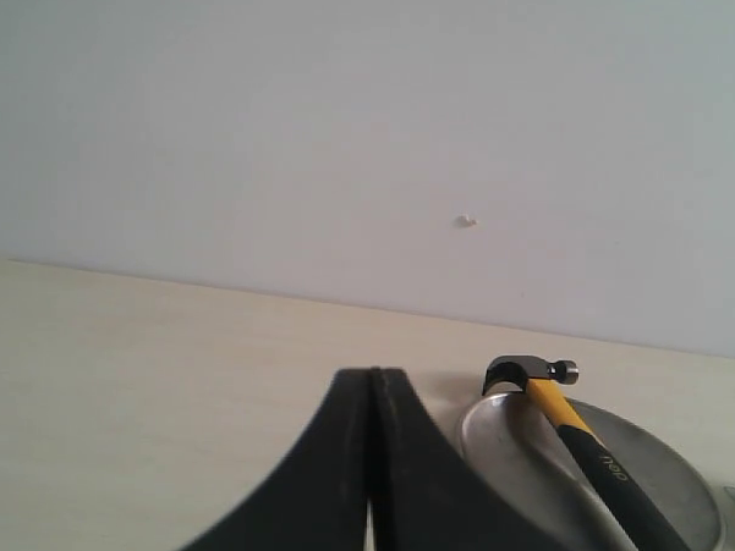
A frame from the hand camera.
| point <103, 37> camera range | 0.582 meters. |
| deeper object, point <22, 205> vs point <431, 414> | Point <22, 205>. |
| point <473, 254> observed depth | 0.690 meters. |
| point <49, 550> compared to point <683, 268>, nearer | Point <49, 550>. |
| point <103, 37> to point <22, 205> straight line | 0.208 meters. |
| depth reading for point <692, 539> | 0.433 meters. |
| dist point <683, 268> to point <473, 254> | 0.243 meters. |
